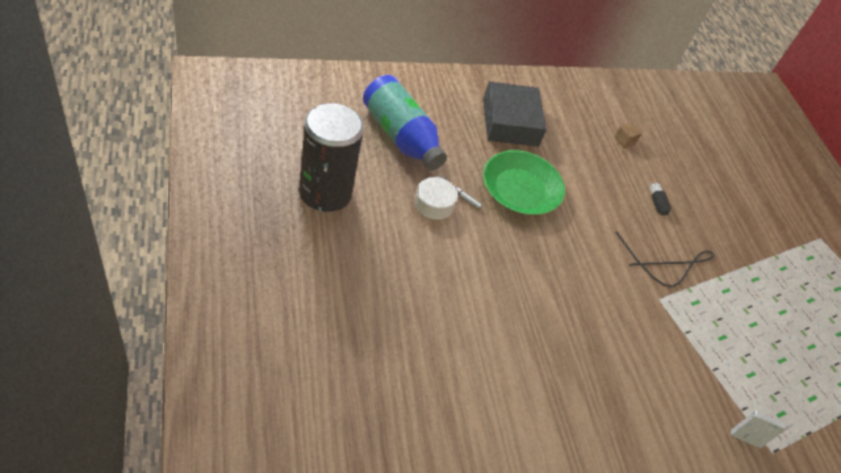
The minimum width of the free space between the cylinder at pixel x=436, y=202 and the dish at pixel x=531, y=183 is 44 millimeters.
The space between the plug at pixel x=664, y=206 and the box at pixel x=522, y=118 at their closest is 161 millimeters.
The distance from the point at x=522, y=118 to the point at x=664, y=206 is 223 millimeters.
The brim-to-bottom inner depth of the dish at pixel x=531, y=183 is 14 millimeters.
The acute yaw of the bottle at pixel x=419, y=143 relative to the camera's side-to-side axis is 57°.
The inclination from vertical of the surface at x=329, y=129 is 90°.
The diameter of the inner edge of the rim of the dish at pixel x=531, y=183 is 105 millimeters.
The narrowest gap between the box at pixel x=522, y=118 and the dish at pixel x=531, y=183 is 28 millimeters.
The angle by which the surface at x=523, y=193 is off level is 0°.
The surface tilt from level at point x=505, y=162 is 37°.
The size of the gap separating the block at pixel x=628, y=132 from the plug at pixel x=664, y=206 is 77 millimeters.
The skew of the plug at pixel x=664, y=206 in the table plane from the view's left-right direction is 84°.
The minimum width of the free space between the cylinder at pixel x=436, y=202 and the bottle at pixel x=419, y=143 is 16 millimeters.
